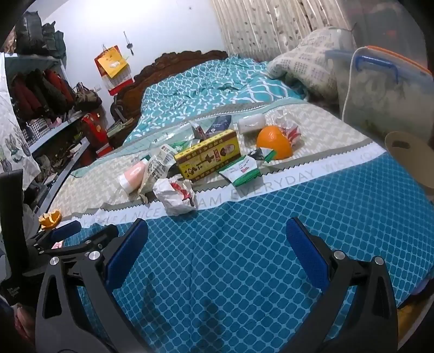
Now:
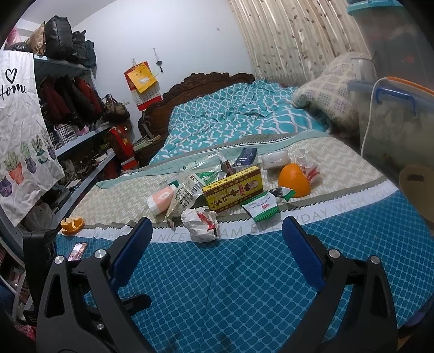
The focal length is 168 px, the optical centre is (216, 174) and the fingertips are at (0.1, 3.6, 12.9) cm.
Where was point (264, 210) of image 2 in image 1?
[244, 173]
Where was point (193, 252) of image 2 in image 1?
[170, 227]
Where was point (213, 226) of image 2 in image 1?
[189, 195]
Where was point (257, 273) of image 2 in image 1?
[243, 243]
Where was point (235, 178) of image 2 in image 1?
[209, 142]
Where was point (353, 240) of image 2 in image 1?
[346, 201]
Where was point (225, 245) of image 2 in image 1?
[204, 216]
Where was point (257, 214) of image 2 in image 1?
[236, 178]
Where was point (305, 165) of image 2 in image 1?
[284, 125]
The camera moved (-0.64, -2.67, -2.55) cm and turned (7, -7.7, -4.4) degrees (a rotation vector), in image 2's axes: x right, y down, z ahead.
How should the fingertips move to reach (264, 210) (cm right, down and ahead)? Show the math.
In image 1: (244, 173)
Lens distortion: too large to triangulate
Depth ~ 27.1 cm
Right of the camera ~ 8.1 cm
Down from the camera ~ 6.1 cm
From the fingertips = (right, down, depth) - fingertips = (8.1, 6.1, 27.1) - (0.1, 3.6, 12.9) = (8.0, 2.5, 14.2) cm
Would closing now pinch that exact spot? no
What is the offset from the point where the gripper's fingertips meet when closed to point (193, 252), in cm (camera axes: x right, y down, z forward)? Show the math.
In image 1: (170, 227)
Lens distortion: small
With the camera's turn undone = (170, 227) rotated by (-7, 7.7, 4.4) degrees = (187, 246)
Parallax in x = 187 - 193 = -6 px, too small to triangulate
Depth ~ 25.8 cm
Right of the camera ~ -3.9 cm
Down from the camera ~ 13.0 cm
From the fingertips = (right, down, depth) - fingertips = (-3.9, 13.0, 25.8) - (0.1, 3.6, 12.9) = (-4.0, 9.4, 12.9) cm
Would closing now pinch that exact spot? no
